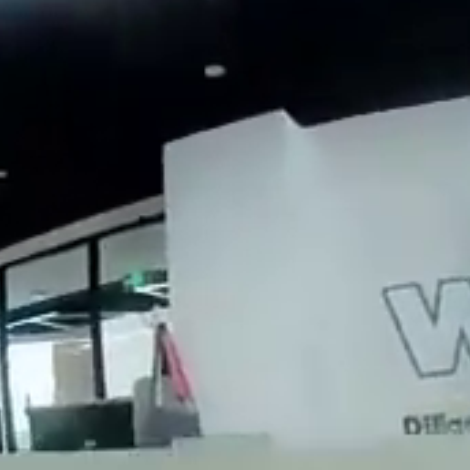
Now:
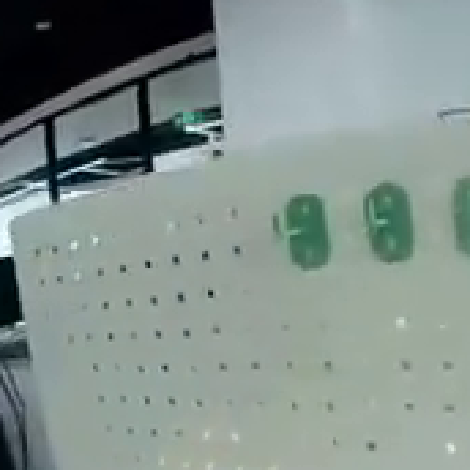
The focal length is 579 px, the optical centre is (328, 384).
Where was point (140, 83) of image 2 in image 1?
[91, 242]
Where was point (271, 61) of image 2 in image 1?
[219, 231]
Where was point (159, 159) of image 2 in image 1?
[107, 321]
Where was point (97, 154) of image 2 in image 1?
[48, 307]
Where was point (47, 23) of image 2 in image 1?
[3, 172]
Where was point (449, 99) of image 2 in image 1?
[393, 273]
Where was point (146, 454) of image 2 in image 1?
out of view
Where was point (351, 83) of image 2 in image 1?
[296, 256]
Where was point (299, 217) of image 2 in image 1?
out of view
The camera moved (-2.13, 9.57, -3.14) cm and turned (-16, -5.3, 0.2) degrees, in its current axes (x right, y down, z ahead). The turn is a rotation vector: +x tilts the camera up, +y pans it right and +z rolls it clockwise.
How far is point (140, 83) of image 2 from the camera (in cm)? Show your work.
Match in image 1: (91, 242)
Lens distortion: too large to triangulate
Depth by eye: about 367.4 cm
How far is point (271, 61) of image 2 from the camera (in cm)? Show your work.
Match in image 1: (219, 231)
Lens distortion: too large to triangulate
Depth by eye: about 265.9 cm
